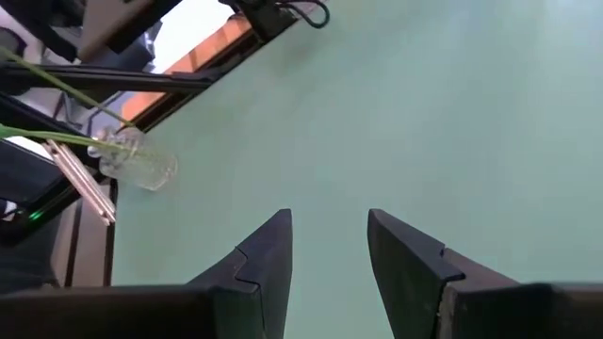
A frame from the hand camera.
Where along the depth axis is the surface at (x=113, y=253), counting from the camera, in cm? Round it. Tell me briefly.
Maybe 43 centimetres.
Find the distance between the surface at (x=311, y=207) and the camera. [cm] Round it. Tell me briefly.
32 centimetres.
hey which is further back, the surface at (x=567, y=182) or the surface at (x=209, y=297)
Answer in a sentence.
The more distant is the surface at (x=567, y=182).
Guess how far the surface at (x=350, y=318) is from the lens. [cm] Round it. Answer in a sentence.
It's 25 centimetres away.
What's the distance from my viewpoint to the surface at (x=363, y=170), in cm? Round it. Tell me briefly.
31 centimetres from the camera.
